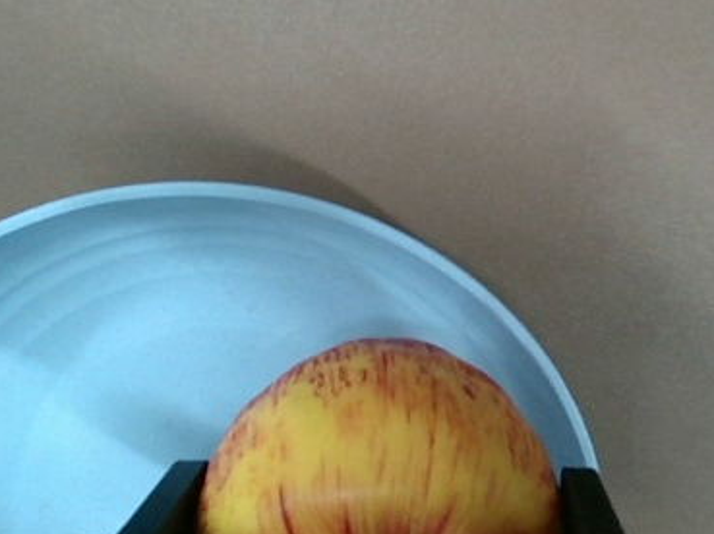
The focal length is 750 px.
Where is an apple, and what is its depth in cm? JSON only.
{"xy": [380, 533], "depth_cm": 12.8}
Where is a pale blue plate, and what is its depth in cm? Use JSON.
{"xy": [84, 347], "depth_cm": 19.0}
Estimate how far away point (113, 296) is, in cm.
18.7
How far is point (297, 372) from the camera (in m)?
0.153
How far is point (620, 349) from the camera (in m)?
0.208
